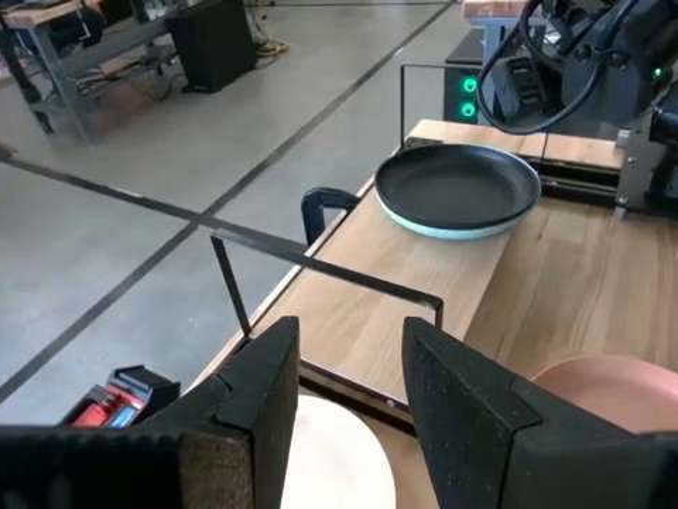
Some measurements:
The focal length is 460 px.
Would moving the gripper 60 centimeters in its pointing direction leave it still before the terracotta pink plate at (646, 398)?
No.
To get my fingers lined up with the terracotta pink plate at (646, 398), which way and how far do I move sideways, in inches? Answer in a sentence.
The sideways correction needed to align the end effector with the terracotta pink plate at (646, 398) is 11.5 inches right.
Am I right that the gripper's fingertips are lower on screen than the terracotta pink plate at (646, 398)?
No.
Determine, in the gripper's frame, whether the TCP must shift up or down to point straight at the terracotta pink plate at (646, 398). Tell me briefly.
Move down.
